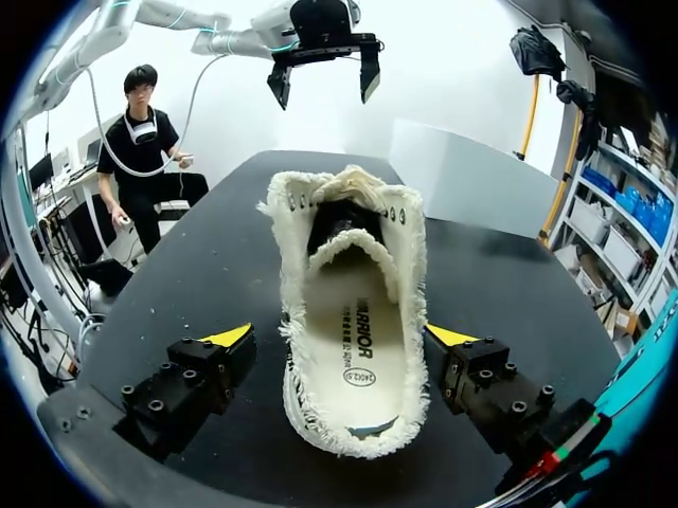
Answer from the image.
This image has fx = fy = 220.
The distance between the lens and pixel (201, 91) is 1053 millimeters.
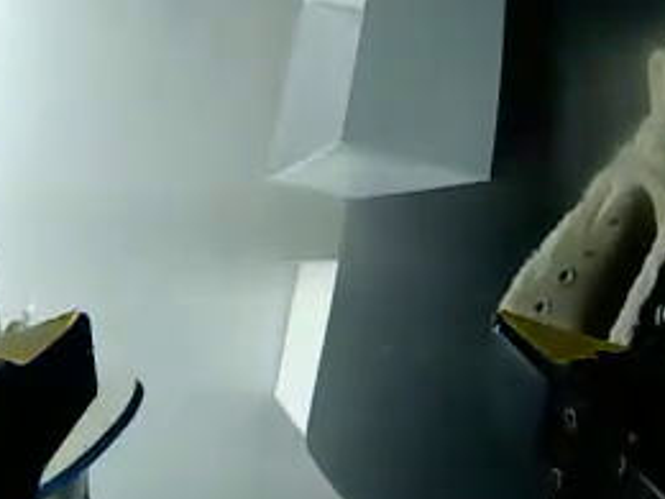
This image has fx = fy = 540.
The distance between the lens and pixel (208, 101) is 1622 millimeters.
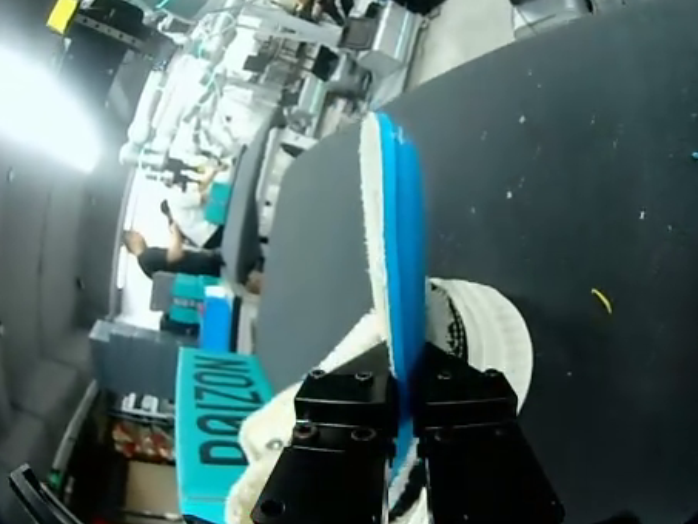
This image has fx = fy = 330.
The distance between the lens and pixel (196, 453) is 281 millimeters.
